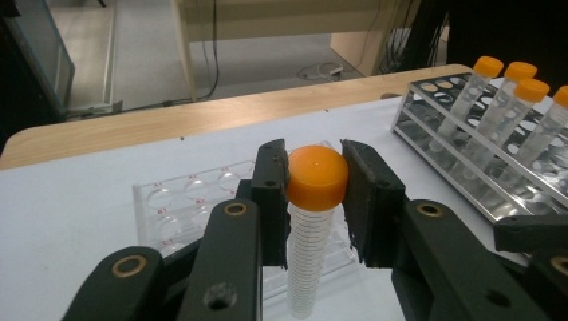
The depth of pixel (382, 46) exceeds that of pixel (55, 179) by 143cm.
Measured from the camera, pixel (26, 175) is 29cm away.
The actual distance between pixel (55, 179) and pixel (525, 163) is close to 44cm.
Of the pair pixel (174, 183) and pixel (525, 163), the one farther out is pixel (525, 163).
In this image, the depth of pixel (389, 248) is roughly 8cm.
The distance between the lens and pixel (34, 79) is 110cm.
